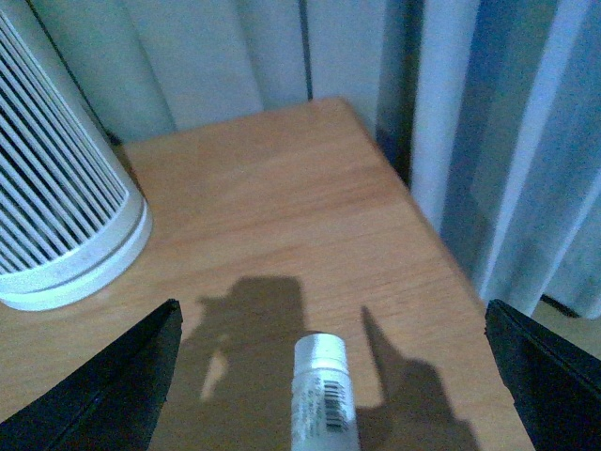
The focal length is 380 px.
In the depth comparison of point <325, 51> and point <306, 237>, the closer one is point <306, 237>.
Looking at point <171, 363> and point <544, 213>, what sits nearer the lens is point <171, 363>.
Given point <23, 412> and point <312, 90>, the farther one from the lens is point <312, 90>.
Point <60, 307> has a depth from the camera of 10.2 inches.
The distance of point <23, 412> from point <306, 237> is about 8.7 inches.
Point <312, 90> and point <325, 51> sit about 1.9 inches from each other.
